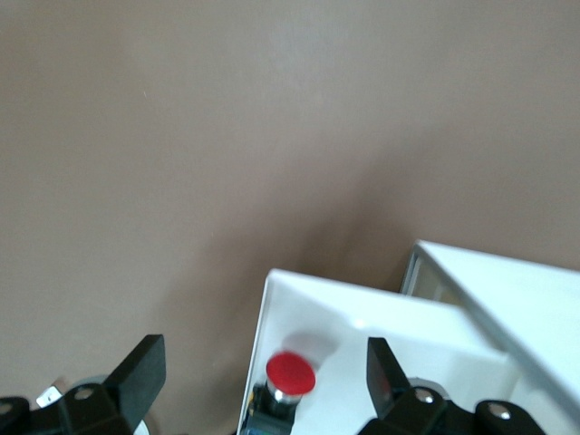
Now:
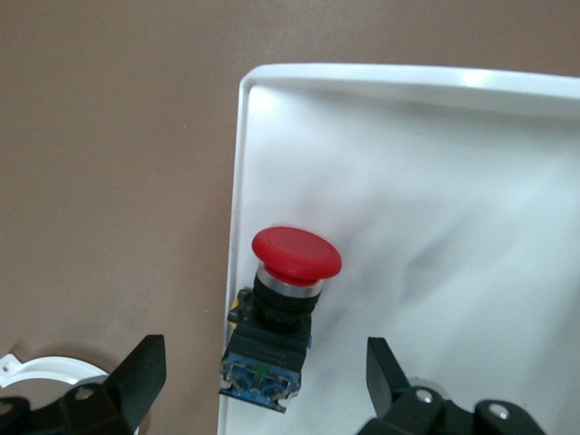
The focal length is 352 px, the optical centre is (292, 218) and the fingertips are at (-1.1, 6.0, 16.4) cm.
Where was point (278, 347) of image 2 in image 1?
[276, 426]
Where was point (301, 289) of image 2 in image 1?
[289, 398]
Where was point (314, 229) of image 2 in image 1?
[305, 356]
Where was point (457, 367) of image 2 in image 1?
out of view
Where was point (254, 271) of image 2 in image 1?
[267, 379]
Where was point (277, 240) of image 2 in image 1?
[280, 367]
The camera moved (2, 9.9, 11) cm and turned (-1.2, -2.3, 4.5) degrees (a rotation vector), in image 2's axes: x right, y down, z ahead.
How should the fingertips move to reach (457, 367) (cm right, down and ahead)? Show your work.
Same point in image 1: out of view, so can't triangulate
Depth ≈ 17.3 cm
Right of the camera = (x - centre x) · depth / focal length = (457 - 292) · 17.3 / 352 = 8.1 cm
Down from the camera = (y - centre y) · depth / focal length = (367 - 218) · 17.3 / 352 = 7.3 cm
Offset = (right, down, depth) - fingertips = (8.1, 7.3, 17.3) - (-1.1, 6.0, 16.4) = (9.2, 1.3, 0.9) cm
Would the fingertips close on that exact spot? no
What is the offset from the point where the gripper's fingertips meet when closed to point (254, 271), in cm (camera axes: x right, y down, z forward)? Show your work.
Same point in image 1: (267, 379)
Lens distortion: small
Without the rotation = (267, 379) rotated by (1.2, 2.3, -4.5) degrees = (294, 371)
Parallax in y = 371 - 271 = 100 px
Pixels from centre = 371 - 218 = 153 px
Depth = (focal length · move down - pixels from centre · move ahead) / parallax = (352 · 9.9 - 153 · 11) / 100 = (3484.8 - 1683) / 100 = 1801.8 / 100 = 18.0 cm
Right of the camera = (x - centre x) · depth / focal length = (254 - 292) · 18.0 / 352 = -1.9 cm
Down from the camera = (y - centre y) · depth / focal length = (271 - 218) · 18.0 / 352 = 2.7 cm
Offset = (right, down, depth) - fingertips = (-1.9, 2.7, 18.0) - (-1.1, 6.0, 16.4) = (-0.8, -3.3, 1.6) cm
Would the fingertips close on that exact spot? no
